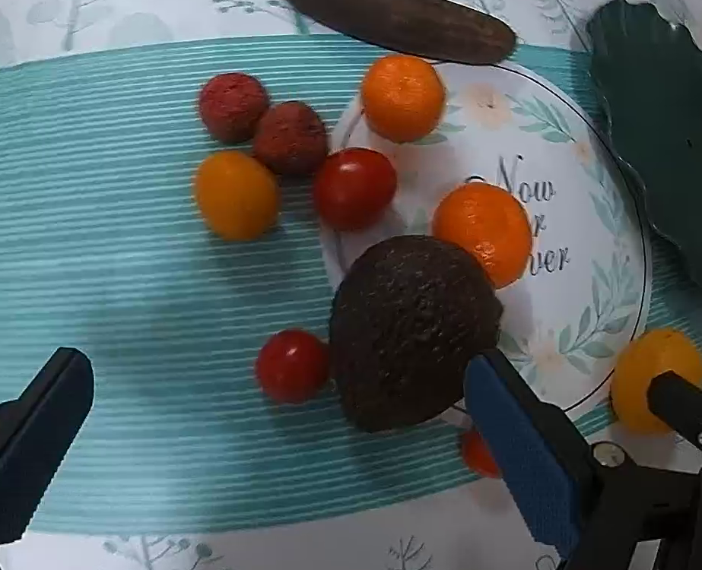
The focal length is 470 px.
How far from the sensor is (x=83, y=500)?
14.9 centimetres

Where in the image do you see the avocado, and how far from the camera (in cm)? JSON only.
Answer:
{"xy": [410, 333], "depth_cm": 13.9}

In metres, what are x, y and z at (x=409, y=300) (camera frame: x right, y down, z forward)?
(0.018, 0.005, 0.141)

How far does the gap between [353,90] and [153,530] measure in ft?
0.713

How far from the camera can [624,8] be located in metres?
0.261

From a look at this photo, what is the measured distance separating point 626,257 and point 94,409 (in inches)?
10.81

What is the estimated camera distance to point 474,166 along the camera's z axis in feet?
0.727

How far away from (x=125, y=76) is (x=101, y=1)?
62 mm

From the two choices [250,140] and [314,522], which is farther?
[250,140]

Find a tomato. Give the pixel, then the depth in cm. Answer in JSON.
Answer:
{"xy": [293, 365], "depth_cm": 15.9}

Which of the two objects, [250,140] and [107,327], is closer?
[107,327]

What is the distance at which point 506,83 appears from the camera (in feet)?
0.790

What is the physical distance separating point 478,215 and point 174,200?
0.407 feet

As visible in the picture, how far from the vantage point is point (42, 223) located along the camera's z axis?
167 millimetres

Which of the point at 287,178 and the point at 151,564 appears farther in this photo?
the point at 287,178

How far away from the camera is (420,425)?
0.189m

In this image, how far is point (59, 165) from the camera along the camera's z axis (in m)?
0.173

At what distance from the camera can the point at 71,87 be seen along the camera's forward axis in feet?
0.595

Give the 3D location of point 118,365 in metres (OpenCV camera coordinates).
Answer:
(-0.089, 0.034, 0.164)
